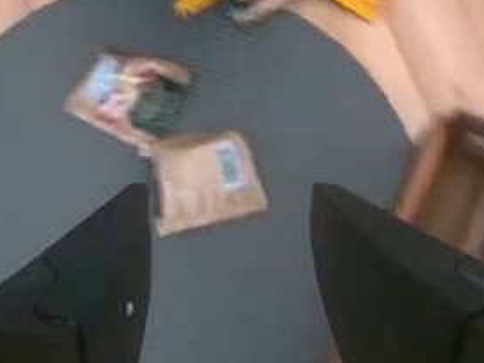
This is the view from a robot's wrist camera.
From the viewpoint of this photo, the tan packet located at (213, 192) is 37.4 cm away.
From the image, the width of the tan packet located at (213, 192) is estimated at 6.4 cm.
